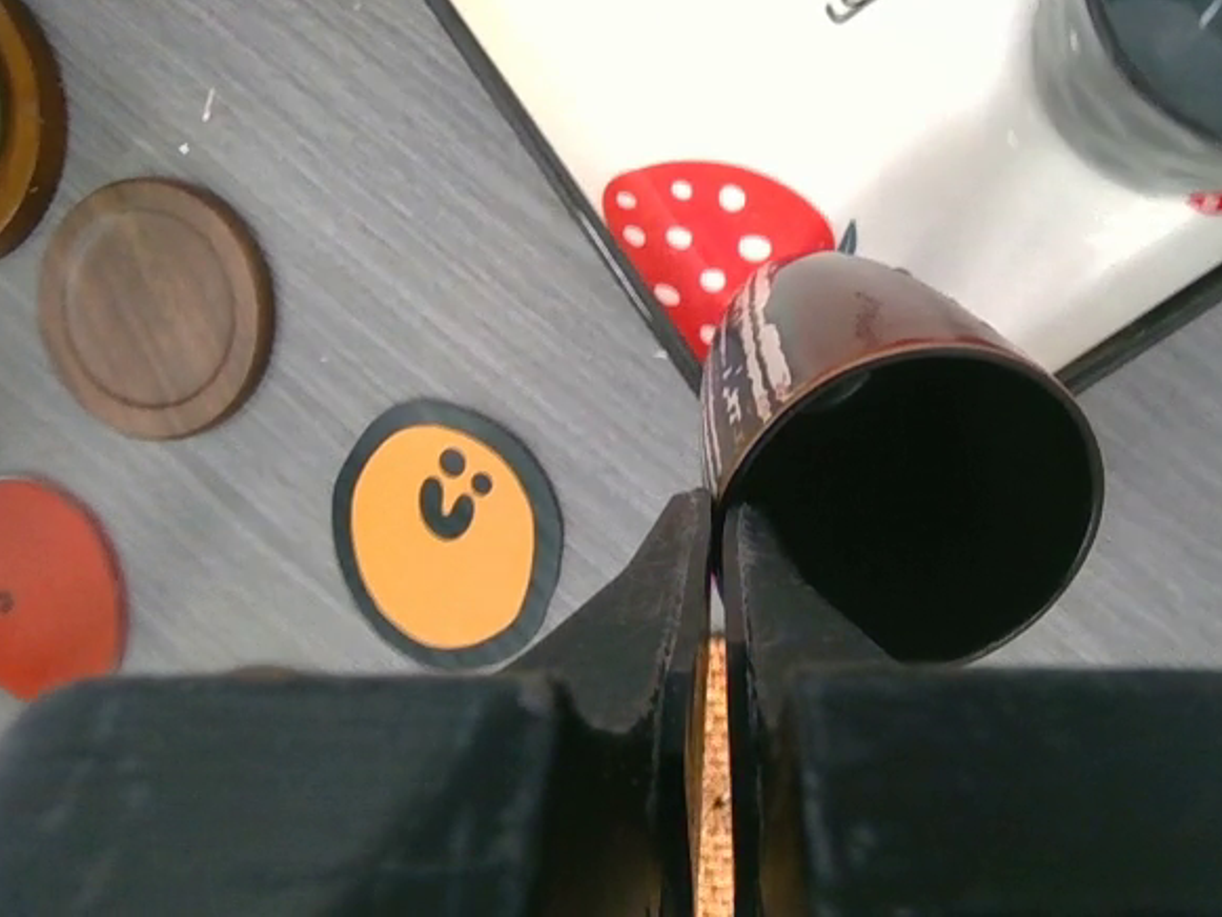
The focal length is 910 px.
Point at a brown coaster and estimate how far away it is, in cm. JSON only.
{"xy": [154, 276], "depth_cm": 30.9}
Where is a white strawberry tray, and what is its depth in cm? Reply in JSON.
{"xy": [756, 70], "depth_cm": 27.0}
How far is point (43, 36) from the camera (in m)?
0.312
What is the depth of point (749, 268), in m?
0.276
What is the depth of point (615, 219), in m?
0.272
